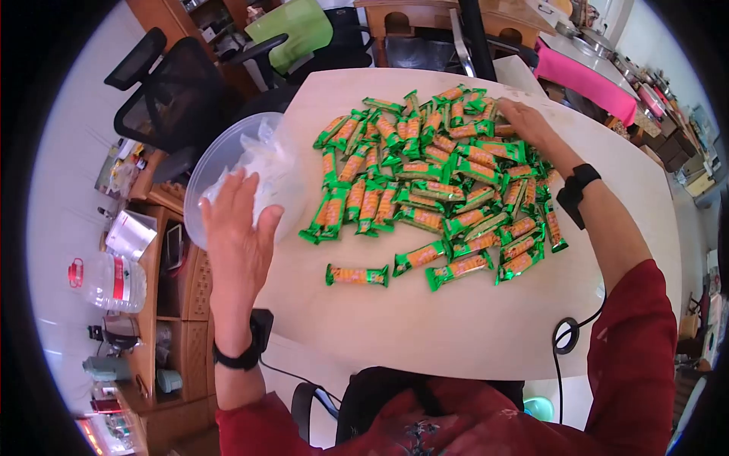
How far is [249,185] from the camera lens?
8.67 inches

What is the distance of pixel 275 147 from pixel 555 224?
1.558 ft

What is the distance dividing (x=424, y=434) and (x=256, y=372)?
0.775ft

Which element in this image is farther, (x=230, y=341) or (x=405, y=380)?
(x=405, y=380)

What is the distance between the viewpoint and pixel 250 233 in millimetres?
204

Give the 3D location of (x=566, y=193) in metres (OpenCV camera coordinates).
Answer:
(0.261, -0.068, 0.248)

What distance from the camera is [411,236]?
0.33 meters

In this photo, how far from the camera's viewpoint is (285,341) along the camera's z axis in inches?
13.75

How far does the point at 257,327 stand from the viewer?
0.26 metres

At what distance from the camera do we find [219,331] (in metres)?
0.20

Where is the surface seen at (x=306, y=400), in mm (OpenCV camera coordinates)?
(-161, 341, 393)

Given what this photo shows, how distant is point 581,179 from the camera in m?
0.20

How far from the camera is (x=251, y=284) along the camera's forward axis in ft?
0.67

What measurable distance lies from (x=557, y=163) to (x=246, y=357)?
18.26 inches

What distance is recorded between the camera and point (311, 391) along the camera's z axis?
1.345 feet

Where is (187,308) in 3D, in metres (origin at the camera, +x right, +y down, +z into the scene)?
(-0.961, 0.331, 0.816)

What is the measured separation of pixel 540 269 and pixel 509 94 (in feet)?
1.24

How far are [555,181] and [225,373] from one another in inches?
22.85

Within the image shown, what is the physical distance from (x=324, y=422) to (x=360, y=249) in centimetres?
101.1
